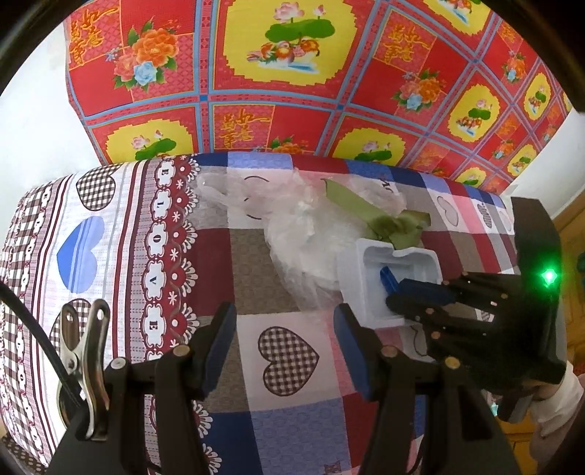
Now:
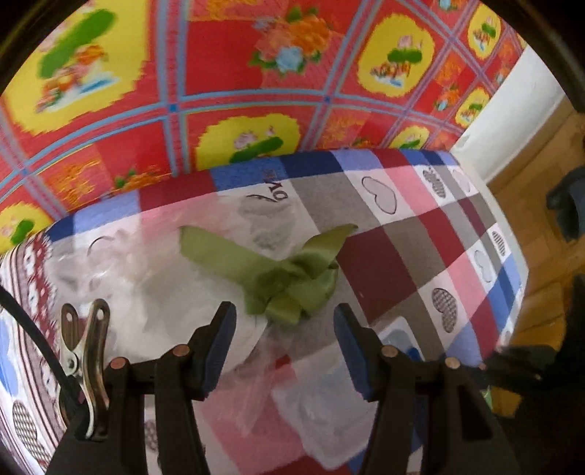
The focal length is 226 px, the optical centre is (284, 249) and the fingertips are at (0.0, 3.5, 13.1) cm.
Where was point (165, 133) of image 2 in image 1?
[327, 121]
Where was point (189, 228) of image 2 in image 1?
[339, 186]
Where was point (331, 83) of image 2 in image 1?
[431, 123]
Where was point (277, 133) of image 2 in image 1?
[391, 148]
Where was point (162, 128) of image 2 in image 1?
[327, 118]
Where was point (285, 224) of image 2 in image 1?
[392, 206]
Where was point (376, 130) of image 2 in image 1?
[450, 164]
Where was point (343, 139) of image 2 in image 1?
[428, 165]
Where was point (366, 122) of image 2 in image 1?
[445, 156]
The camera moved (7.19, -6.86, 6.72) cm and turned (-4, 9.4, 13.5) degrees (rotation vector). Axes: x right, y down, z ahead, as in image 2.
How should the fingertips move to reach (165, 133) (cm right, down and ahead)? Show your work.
In image 1: (327, 121)
Lens distortion: too large to triangulate
Depth ~ 14.6 cm
Right of the camera ~ -9.6 cm
Down from the camera ~ -9.4 cm
Offset = (right, down, depth) - fingertips = (-9.6, -9.4, 14.6) - (0.0, 3.5, 13.1) = (-9.6, -12.9, 1.5) cm
Would closing now pinch that exact spot? no
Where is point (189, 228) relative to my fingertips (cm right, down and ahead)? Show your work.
In image 1: (339, 186)
Lens distortion: too large to triangulate
Depth ~ 15.3 cm
Right of the camera ~ -6.8 cm
Down from the camera ~ -1.5 cm
Offset = (right, down, depth) - fingertips = (-6.8, -1.5, 15.3) - (0.0, 3.5, 13.1) = (-6.8, -5.0, 2.2) cm
Would closing now pinch that exact spot? no
